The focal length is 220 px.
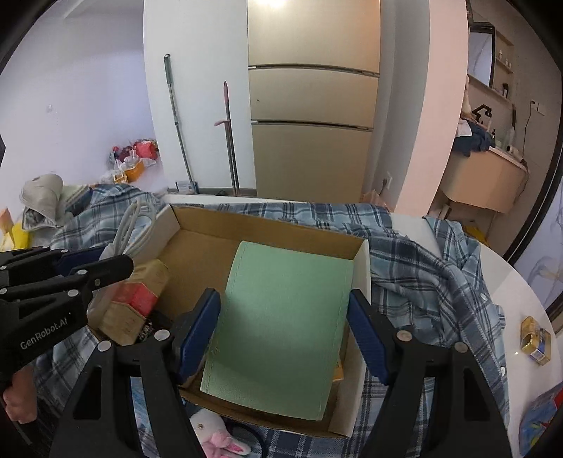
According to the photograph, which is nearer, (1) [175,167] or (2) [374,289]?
(2) [374,289]

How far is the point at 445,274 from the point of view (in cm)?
16.7

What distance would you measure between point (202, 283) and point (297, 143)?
798 mm

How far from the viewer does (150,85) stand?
108.2 cm

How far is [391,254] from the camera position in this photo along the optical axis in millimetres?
230

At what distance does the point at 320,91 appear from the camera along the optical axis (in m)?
0.70

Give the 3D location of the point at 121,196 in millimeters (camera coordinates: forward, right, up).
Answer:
(300, -279, 69)

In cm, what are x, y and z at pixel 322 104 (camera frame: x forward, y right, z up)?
(73.5, 16.8, 51.8)

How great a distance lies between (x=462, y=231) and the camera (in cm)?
24.6

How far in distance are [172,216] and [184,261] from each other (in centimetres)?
6.3

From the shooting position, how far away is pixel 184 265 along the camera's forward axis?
9.02 inches

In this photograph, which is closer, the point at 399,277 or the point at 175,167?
the point at 399,277

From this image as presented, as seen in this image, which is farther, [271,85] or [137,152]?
[137,152]

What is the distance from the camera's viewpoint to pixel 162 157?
151.1 cm

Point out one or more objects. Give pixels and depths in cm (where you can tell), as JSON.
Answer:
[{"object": "cardboard box", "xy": [267, 226], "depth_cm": 23.2}, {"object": "plain mint-green cloth", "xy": [282, 328], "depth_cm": 10.5}, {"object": "pink-and-white plush toy", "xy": [216, 439]}]

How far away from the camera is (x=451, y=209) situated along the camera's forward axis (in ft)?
4.58

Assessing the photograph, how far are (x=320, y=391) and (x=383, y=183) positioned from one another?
1.41 metres

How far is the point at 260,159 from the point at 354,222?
2.452 ft
